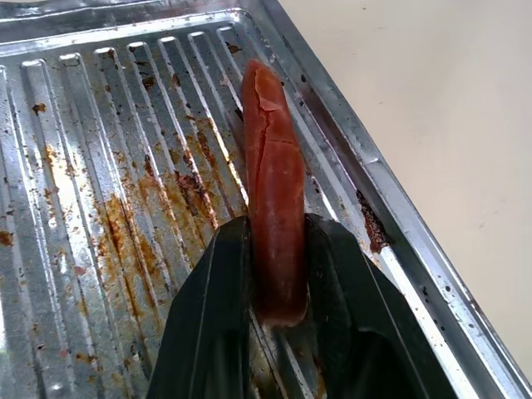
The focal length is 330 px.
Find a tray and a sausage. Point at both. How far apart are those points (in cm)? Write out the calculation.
Tray: pixel (122, 174), depth ≈ 11.7 cm
Sausage: pixel (274, 160), depth ≈ 9.5 cm
Gap across the image ≈ 5.3 cm
Depth gap = 11.7 - 9.5 = 2.2 cm
Total distance = sqrt(gap across the image^2 + depth gap^2) = sqrt(5.3^2 + 2.2^2) = 5.7 cm
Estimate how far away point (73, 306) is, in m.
0.099
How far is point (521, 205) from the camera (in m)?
0.127
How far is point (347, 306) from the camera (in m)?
0.062
